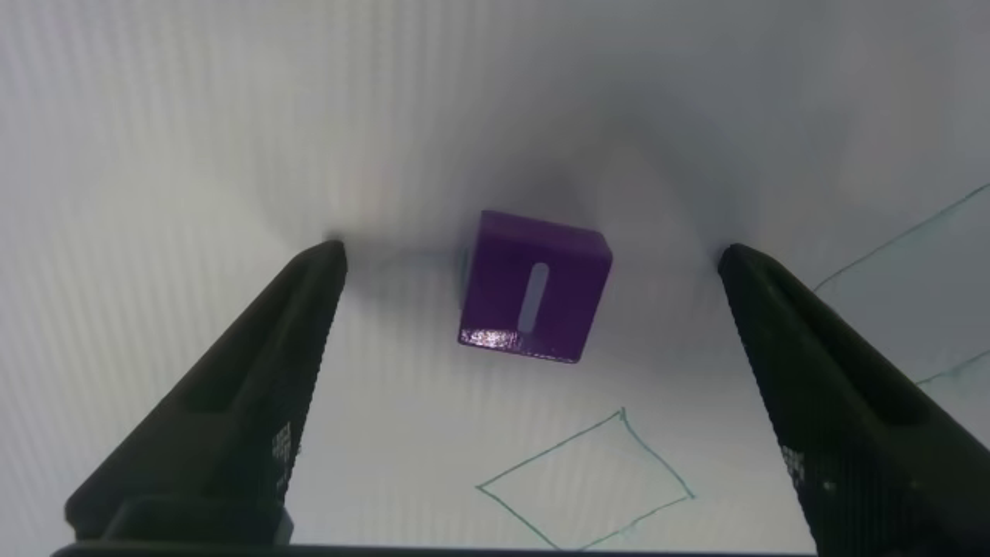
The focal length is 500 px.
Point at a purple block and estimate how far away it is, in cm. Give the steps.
Location: (542, 263)
Edge pixels: (468, 275), (597, 301)
Size in the image = √((597 - 468)² + (301 - 275)²) = 132 px
Actual size ≈ 2.9 cm
Distance from the camera = focal length · actual size / size in the image = 500 · 2.9 / 132 = 11.0 cm
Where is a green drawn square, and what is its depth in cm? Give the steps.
Location: (596, 485)
Edge pixels: (524, 524), (657, 453)
Size in the image = √((657 - 524)² + (524 - 453)²) = 151 px
Actual size ≈ 4.9 cm
Distance from the camera = focal length · actual size / size in the image = 500 · 4.9 / 151 = 16.2 cm
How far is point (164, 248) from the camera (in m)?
0.12
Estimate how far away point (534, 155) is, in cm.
11.2
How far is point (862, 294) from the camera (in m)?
0.12
